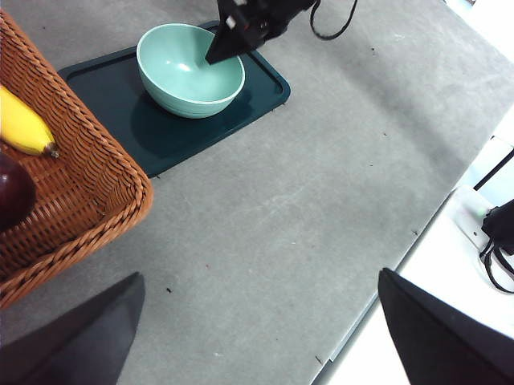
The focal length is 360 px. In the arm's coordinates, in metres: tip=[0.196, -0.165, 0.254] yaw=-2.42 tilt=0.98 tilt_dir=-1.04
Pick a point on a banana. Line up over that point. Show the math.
Banana: pixel (24, 130)
Spot straight below the gripper: (189, 379)
Offset right in the image ~ -0.169 m
Offset up in the image ~ 0.179 m
Image right, in the arm's axes = (cos(yaw), sin(yaw)) = (cos(-2.42), sin(-2.42)) = (-0.751, -0.661)
Image up, in the arm's axes = (-sin(yaw), cos(yaw)) = (0.661, -0.751)
Move = offset right * image right + offset up * image up = -0.169 * (-0.751, -0.661) + 0.179 * (0.661, -0.751) = (0.245, -0.023) m
Goal = tip + move = (0.196, -0.165) + (0.245, -0.023) = (0.441, -0.188) m
Length of the move = sqrt(0.245**2 + (-0.023)**2) = 0.246 m
Lined up to begin with (within 0.02 m)? 0.246 >= 0.02, so no
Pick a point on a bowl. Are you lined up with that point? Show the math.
Bowl: pixel (189, 87)
Spot straight below the gripper: (189, 379)
Offset right in the image ~ -0.039 m
Offset up in the image ~ 0.328 m
Image right, in the arm's axes = (cos(yaw), sin(yaw)) = (cos(-2.42), sin(-2.42)) = (-0.751, -0.661)
Image up, in the arm's axes = (-sin(yaw), cos(yaw)) = (0.661, -0.751)
Move = offset right * image right + offset up * image up = -0.039 * (-0.751, -0.661) + 0.328 * (0.661, -0.751) = (0.246, -0.221) m
Goal = tip + move = (0.196, -0.165) + (0.246, -0.221) = (0.442, -0.386) m
Length of the move = sqrt(0.246**2 + (-0.221)**2) = 0.331 m
Lined up (within 0.02 m)? 0.331 >= 0.02, so no
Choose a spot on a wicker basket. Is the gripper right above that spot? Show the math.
Wicker basket: pixel (93, 192)
Spot straight below the gripper: (189, 379)
Offset right in the image ~ -0.110 m
Offset up in the image ~ 0.151 m
Image right, in the arm's axes = (cos(yaw), sin(yaw)) = (cos(-2.42), sin(-2.42)) = (-0.751, -0.661)
Image up, in the arm's axes = (-sin(yaw), cos(yaw)) = (0.661, -0.751)
Move = offset right * image right + offset up * image up = -0.110 * (-0.751, -0.661) + 0.151 * (0.661, -0.751) = (0.182, -0.041) m
Goal = tip + move = (0.196, -0.165) + (0.182, -0.041) = (0.378, -0.206) m
Length of the move = sqrt(0.182**2 + (-0.041)**2) = 0.187 m
Lined up (within 0.02 m)? 0.187 >= 0.02, so no
